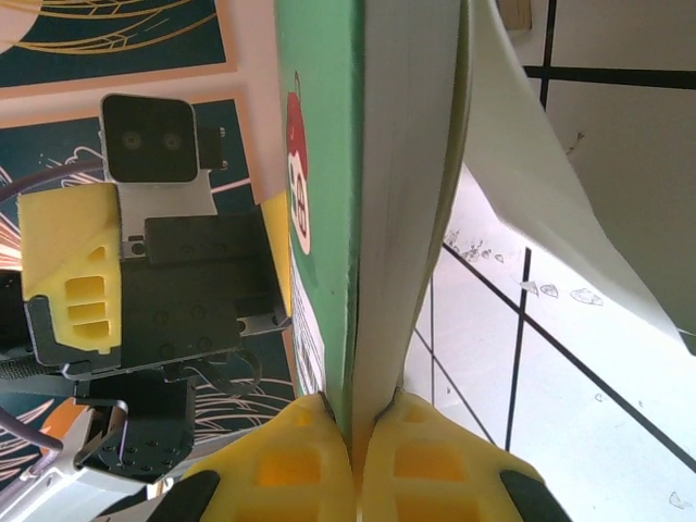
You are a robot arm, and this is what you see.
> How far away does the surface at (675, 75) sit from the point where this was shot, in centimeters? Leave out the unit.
10.4
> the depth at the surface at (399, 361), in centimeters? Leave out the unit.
7.8
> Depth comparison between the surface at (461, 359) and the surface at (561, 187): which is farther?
surface at (461, 359)
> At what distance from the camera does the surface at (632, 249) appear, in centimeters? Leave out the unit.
12.7
